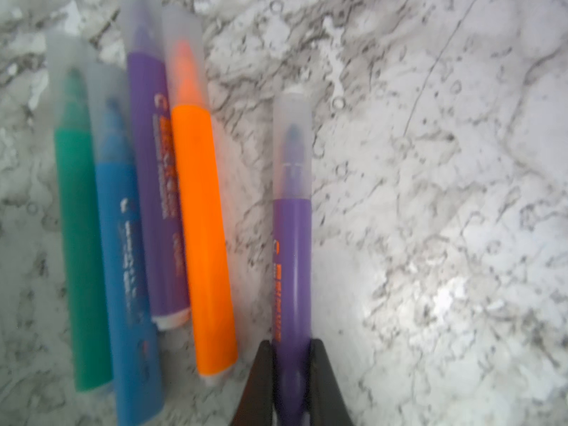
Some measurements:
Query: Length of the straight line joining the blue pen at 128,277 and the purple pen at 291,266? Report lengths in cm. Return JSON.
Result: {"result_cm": 6.3}
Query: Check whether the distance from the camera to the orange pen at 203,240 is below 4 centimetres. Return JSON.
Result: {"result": false}
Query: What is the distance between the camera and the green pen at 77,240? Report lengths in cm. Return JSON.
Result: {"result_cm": 9.3}
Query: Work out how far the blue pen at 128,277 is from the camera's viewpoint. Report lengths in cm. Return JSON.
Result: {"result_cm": 9.1}
